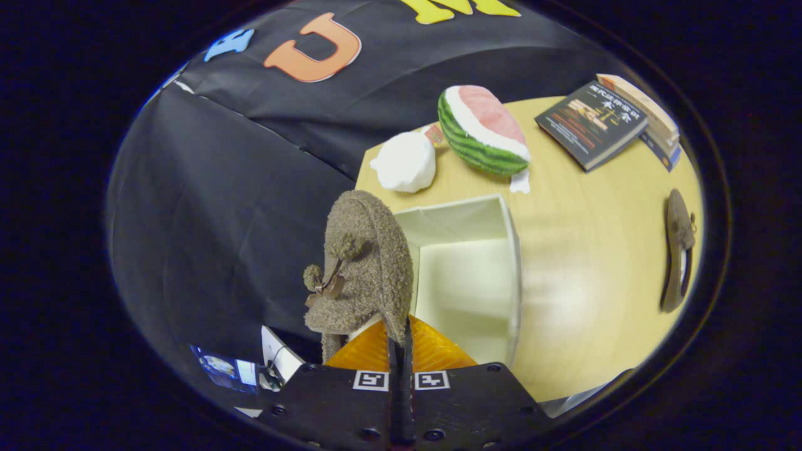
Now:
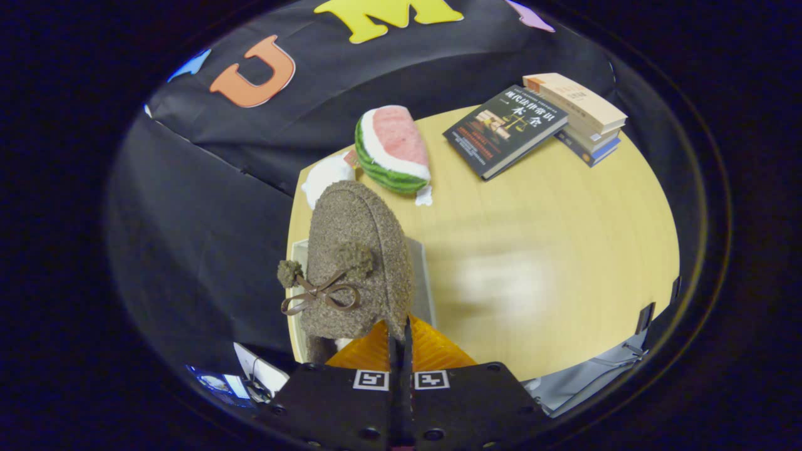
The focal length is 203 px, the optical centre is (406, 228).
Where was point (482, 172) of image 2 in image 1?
[584, 162]
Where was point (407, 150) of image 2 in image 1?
[506, 126]
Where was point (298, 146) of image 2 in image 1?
[364, 125]
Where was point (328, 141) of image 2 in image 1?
[397, 121]
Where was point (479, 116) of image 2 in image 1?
[571, 105]
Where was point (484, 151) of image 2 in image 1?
[585, 140]
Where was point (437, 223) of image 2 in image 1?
[537, 215]
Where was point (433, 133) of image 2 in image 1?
[523, 118]
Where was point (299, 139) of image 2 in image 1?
[367, 117]
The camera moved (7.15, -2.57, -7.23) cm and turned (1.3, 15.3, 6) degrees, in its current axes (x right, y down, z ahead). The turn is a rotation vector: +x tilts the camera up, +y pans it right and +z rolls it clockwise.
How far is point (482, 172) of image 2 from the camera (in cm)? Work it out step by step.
Same point in image 1: (584, 162)
Lens distortion: too large to triangulate
Depth by eye ≈ 37.4 cm
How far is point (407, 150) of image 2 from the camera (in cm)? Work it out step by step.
Same point in image 1: (506, 126)
Lens distortion: too large to triangulate
Depth by eye ≈ 37.9 cm
